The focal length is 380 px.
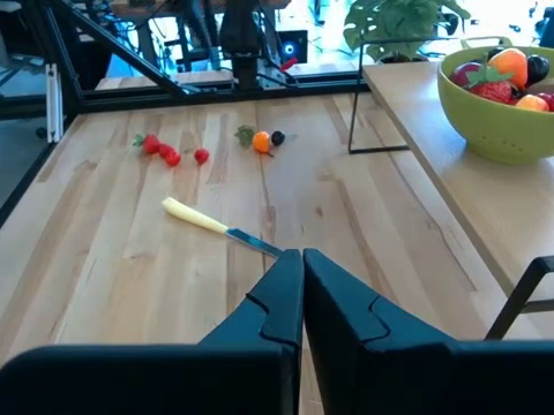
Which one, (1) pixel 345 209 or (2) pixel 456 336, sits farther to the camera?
(1) pixel 345 209

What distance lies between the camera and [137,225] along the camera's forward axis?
1.665 feet

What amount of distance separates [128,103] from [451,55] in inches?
24.71

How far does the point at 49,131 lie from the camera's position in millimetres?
684

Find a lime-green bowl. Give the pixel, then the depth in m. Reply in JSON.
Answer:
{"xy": [516, 105], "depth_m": 0.291}

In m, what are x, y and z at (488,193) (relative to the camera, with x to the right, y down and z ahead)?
(0.177, -0.012, 0.315)

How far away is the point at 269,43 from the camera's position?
2.543 feet

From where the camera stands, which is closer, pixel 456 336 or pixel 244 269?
pixel 456 336

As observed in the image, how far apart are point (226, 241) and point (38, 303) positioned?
8.81 inches

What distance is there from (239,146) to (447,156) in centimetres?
37.6

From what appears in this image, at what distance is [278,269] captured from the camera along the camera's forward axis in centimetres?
8.9

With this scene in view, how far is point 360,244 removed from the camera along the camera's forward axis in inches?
18.54

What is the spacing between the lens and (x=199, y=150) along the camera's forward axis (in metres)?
0.619

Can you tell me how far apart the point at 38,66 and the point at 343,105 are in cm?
61.4

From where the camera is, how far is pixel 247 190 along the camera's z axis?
0.558 metres

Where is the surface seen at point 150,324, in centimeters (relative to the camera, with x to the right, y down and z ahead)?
(-13.3, 12.3, 39.3)

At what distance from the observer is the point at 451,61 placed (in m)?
0.359

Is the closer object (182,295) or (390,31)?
(182,295)
